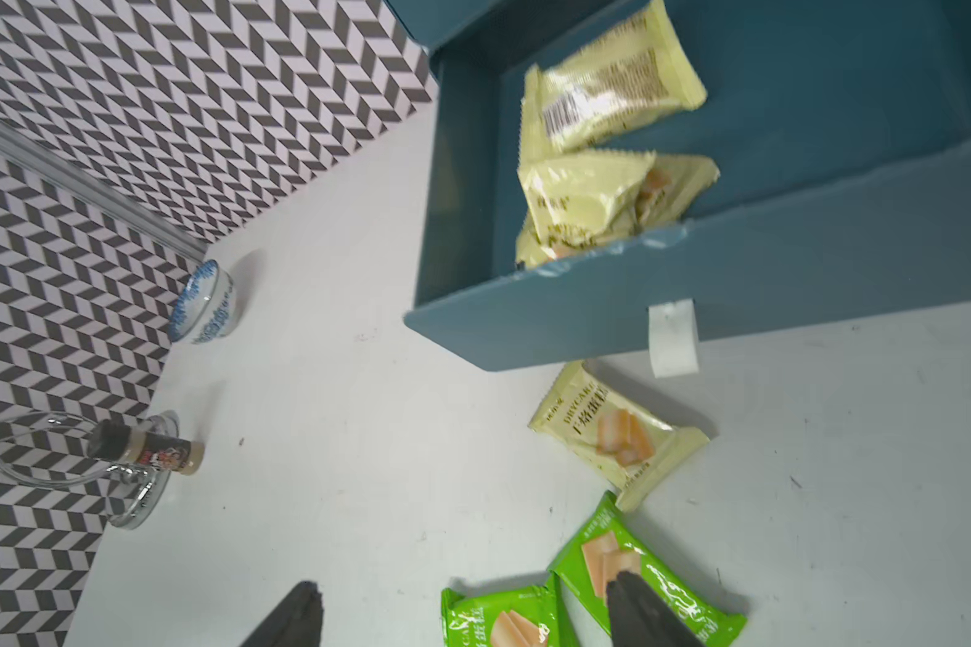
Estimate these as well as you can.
Question: fingertips to the pale yellow cookie packet at <616, 435>, forward component along the approach axis only?
Answer: 12.3 cm from the fingertips.

Question: The pale yellow cookie packet at <616, 435> sits on which side of the fingers, left or right?
Answer: My answer: right.

